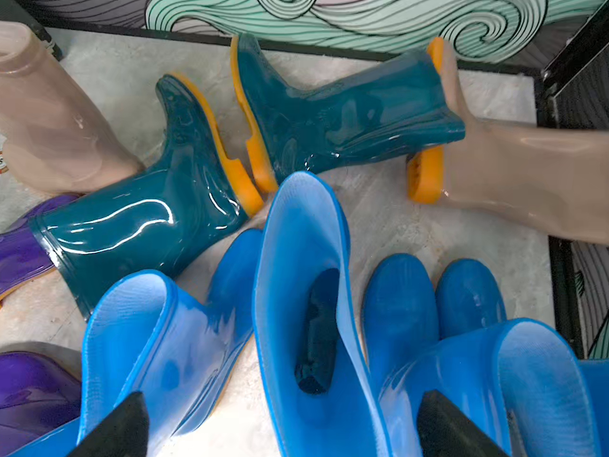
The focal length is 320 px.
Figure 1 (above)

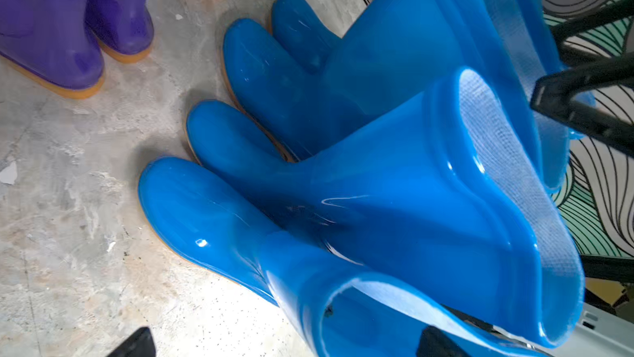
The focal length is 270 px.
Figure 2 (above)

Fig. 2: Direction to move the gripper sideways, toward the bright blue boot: right.
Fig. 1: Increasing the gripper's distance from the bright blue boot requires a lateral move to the right.
